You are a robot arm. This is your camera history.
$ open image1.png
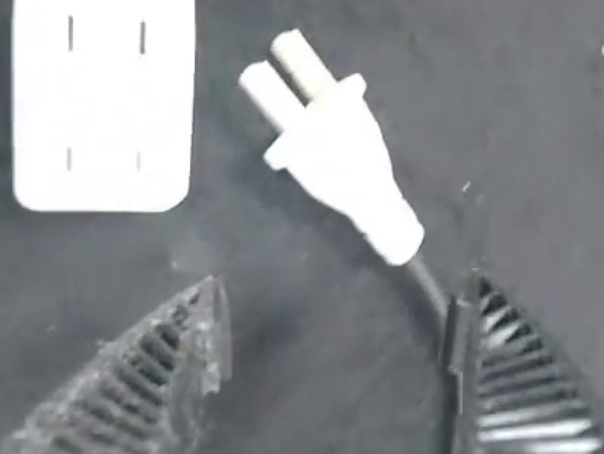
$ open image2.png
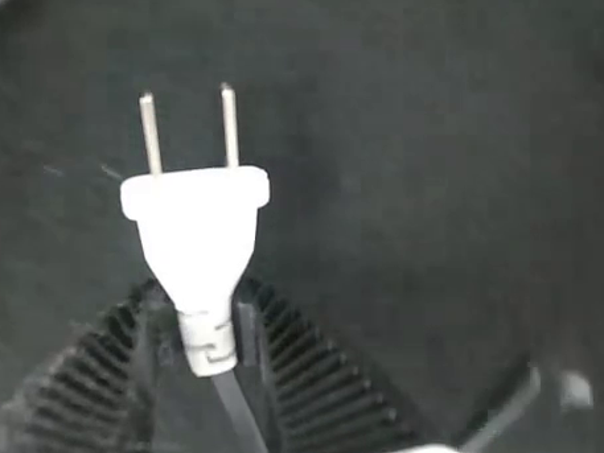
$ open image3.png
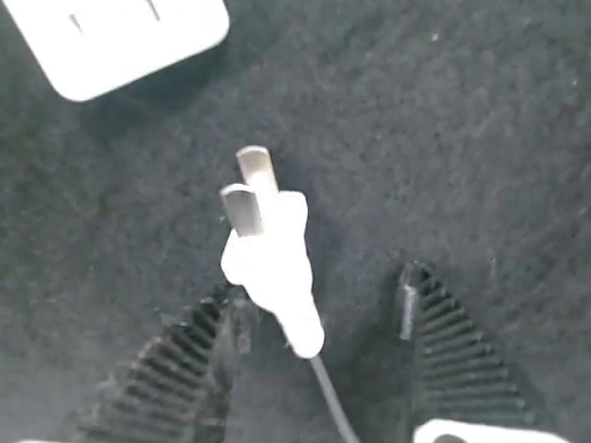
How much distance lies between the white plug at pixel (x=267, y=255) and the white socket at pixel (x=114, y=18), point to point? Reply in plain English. I'd say 5.2cm.
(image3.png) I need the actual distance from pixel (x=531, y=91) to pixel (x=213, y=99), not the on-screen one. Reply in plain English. approx 6.5cm
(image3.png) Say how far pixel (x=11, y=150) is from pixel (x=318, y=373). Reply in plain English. 8.9cm
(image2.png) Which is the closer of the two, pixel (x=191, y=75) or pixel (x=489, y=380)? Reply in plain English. Closer: pixel (x=191, y=75)
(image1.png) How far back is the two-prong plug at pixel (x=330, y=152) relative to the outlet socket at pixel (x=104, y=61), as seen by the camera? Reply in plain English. 2.4cm more distance.
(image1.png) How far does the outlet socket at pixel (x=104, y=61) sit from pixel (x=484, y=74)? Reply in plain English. It's about 8.5cm.
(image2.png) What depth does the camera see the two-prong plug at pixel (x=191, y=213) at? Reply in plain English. The camera is 10.2cm from the two-prong plug at pixel (x=191, y=213).
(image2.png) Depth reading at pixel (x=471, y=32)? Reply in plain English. Depth: 11.8cm.
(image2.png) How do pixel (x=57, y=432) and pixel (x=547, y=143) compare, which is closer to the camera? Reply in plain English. Pixel (x=57, y=432) is closer to the camera.
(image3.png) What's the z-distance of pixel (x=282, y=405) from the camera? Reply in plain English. Its depth is about 13.6cm.
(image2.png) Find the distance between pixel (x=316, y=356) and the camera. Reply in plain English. 10.3cm, roughly.
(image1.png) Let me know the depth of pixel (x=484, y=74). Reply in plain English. It's 15.7cm away.
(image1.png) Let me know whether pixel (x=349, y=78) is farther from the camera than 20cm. no
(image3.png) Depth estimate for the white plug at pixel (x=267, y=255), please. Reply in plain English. Looks like 10.5cm.
